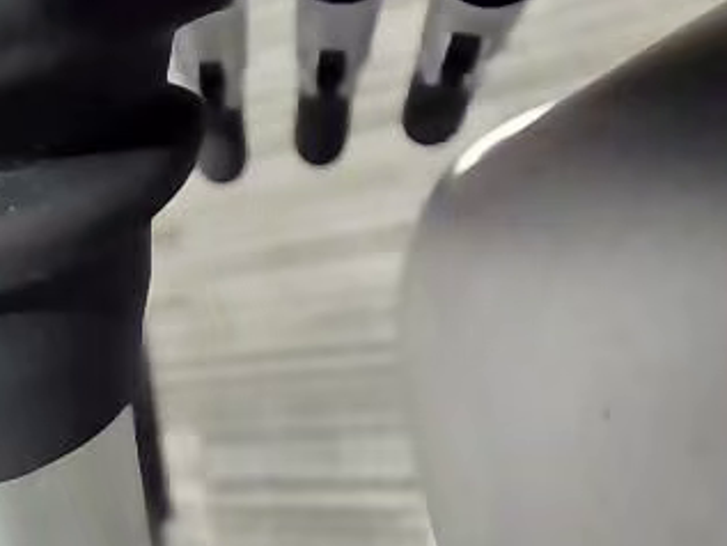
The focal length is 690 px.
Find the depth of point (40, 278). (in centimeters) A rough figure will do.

The depth is 6cm.

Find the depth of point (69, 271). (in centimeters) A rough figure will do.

The depth is 6cm.

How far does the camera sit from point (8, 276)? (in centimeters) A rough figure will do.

I'd estimate 6cm.

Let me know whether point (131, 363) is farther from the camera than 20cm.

no

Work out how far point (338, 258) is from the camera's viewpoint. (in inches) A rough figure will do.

Depth: 25in.

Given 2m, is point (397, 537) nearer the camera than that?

yes

